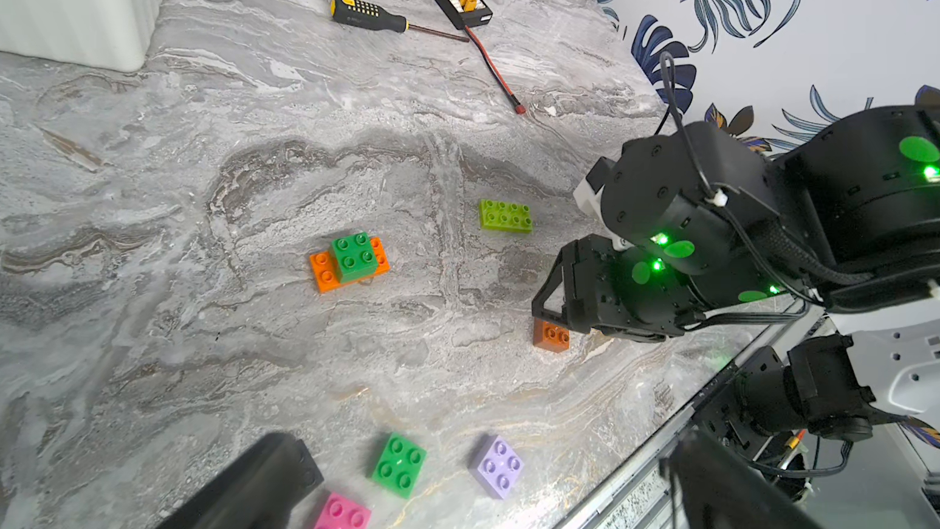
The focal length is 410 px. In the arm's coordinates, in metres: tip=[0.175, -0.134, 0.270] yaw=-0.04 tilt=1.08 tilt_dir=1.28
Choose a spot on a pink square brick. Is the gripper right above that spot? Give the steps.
Pink square brick: at (341, 523)
Spot straight below the gripper: (333, 483)
Gap right in the picture: about 0.007 m
Gap up in the picture: about -0.023 m
Picture right, in the arm's axes = (cos(yaw), sin(yaw)) = (cos(-0.04), sin(-0.04)) = (0.999, -0.040)
Picture up, in the arm's axes = (-sin(yaw), cos(yaw)) = (0.040, 0.999)
Move = gap right * picture right + gap up * picture up = 0.007 * (0.999, -0.040) + (-0.023) * (0.040, 0.999) = (0.006, -0.023) m
New position = tip + move = (0.175, -0.134) + (0.006, -0.023) = (0.181, -0.157) m
Length of the move = sqrt(0.006^2 + (-0.023)^2) = 0.024 m
Lined up (within 0.02 m)? 0.024 >= 0.02, so no
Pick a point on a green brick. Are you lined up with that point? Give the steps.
Green brick: at (398, 467)
Spot straight below the gripper: (333, 483)
Gap right in the picture: about 0.042 m
Gap up in the picture: about 0.010 m
Picture right, in the arm's axes = (cos(yaw), sin(yaw)) = (cos(-0.04), sin(-0.04)) = (0.999, -0.040)
Picture up, in the arm's axes = (-sin(yaw), cos(yaw)) = (0.040, 0.999)
Move = gap right * picture right + gap up * picture up = 0.042 * (0.999, -0.040) + 0.010 * (0.040, 0.999) = (0.042, 0.008) m
New position = tip + move = (0.175, -0.134) + (0.042, 0.008) = (0.217, -0.126) m
Length of the move = sqrt(0.042^2 + 0.008^2) = 0.043 m
Lined up (within 0.02 m)? 0.043 >= 0.02, so no
